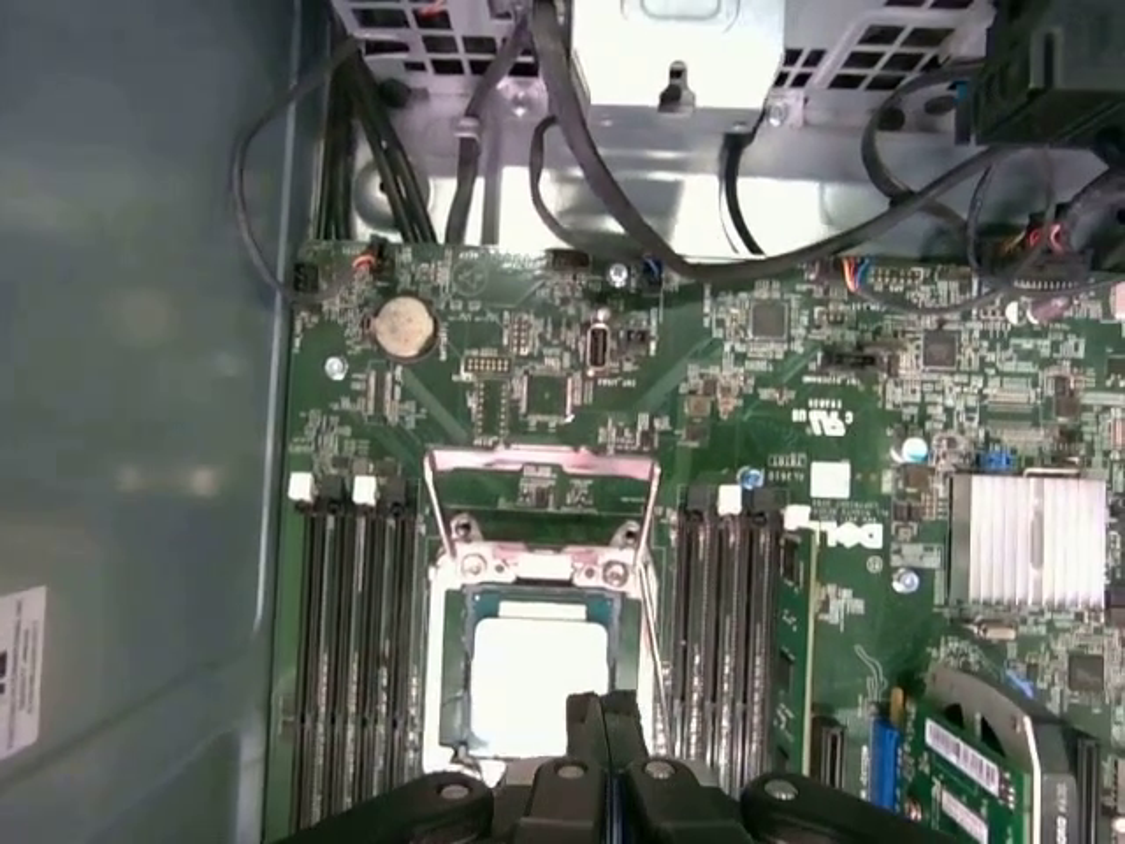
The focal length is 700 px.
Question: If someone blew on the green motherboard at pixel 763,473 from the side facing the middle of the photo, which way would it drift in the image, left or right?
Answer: Right.

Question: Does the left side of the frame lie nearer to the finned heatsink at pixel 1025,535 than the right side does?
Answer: No.

